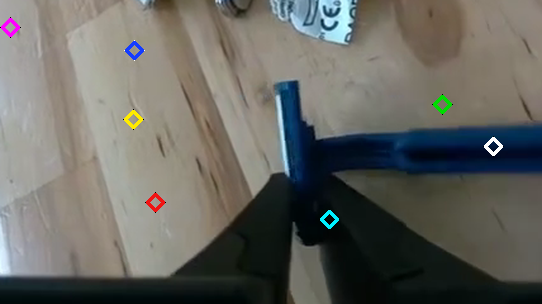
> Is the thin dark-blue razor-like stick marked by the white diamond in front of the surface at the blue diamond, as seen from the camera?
Yes
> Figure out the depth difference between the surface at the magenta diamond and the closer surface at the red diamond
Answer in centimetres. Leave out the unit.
3.1
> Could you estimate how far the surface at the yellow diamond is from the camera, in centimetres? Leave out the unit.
13.2
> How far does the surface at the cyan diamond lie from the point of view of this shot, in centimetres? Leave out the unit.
8.9
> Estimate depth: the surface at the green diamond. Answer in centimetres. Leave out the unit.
10.5
